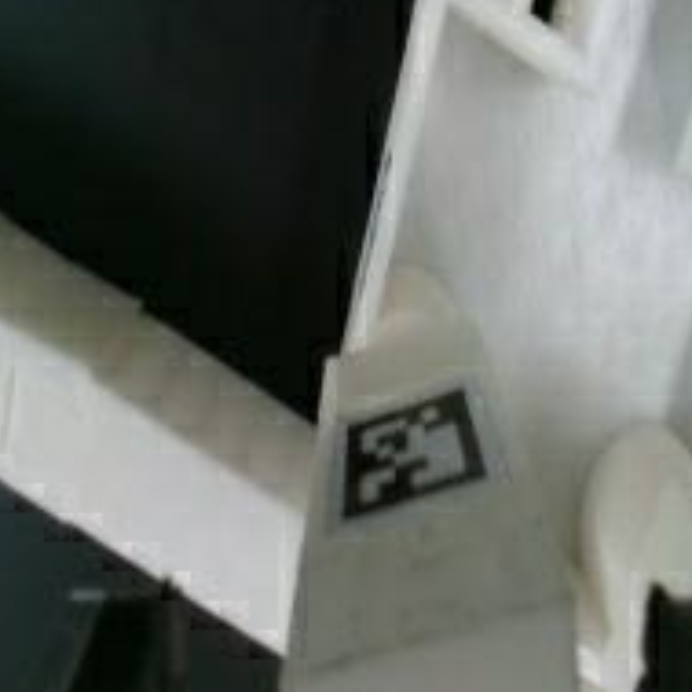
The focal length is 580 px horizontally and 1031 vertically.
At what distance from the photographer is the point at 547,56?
0.370ft

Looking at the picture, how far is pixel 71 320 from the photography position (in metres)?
0.14

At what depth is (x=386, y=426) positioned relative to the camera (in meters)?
0.09

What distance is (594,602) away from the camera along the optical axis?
144 mm

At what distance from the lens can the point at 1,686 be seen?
0.556ft

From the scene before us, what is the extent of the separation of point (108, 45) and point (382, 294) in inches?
2.89

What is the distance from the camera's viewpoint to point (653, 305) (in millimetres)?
145

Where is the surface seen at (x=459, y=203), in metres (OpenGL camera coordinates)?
(0.028, 0.020, -0.142)

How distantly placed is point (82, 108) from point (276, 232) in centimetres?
4.9

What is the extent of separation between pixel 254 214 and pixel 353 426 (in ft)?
0.20

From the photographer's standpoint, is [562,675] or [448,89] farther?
[448,89]

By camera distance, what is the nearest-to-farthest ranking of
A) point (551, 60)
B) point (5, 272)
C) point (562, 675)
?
point (562, 675) < point (551, 60) < point (5, 272)

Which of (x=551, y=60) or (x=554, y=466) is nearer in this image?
(x=551, y=60)

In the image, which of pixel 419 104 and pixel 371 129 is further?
pixel 371 129

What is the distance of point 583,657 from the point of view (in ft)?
0.44

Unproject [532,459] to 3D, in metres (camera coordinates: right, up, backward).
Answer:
(0.050, -0.017, -0.153)

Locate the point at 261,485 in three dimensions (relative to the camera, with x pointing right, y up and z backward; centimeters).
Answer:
(-1.9, -1.8, -13.1)

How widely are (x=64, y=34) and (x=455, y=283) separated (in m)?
0.10

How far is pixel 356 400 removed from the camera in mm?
101

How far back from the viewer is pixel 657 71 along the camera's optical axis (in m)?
0.14

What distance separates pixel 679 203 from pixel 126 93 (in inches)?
5.36

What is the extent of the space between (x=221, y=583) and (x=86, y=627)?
5.8 centimetres

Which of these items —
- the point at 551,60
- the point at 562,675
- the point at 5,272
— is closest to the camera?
the point at 562,675
